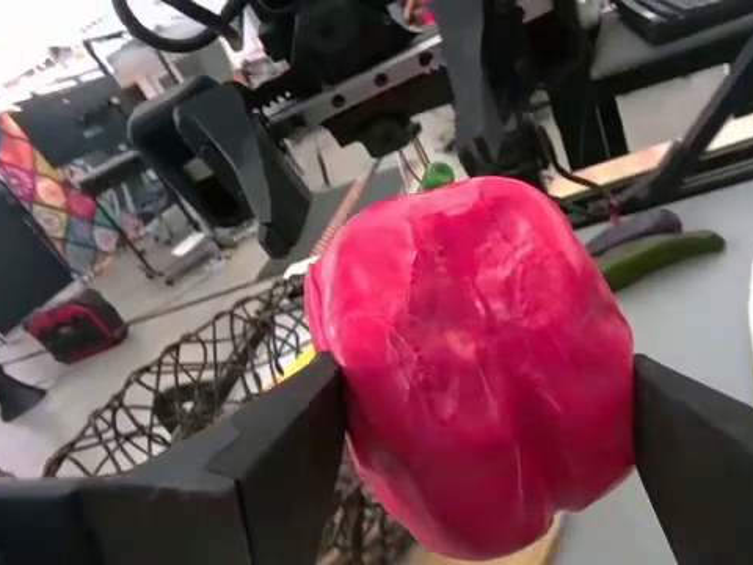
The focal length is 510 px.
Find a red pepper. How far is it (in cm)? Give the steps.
Pixel: (468, 322)
Endpoints: (422, 195), (541, 534)
Apparent span = √((541 - 422)² + (534 - 195)²) = 359 px
Actual span ≈ 7.4 cm
Distance from the camera = focal length · actual span / apparent span = 510 · 7.4 / 359 = 10.5 cm
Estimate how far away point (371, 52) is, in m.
0.203
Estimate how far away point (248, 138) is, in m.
0.188
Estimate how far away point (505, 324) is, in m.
0.099
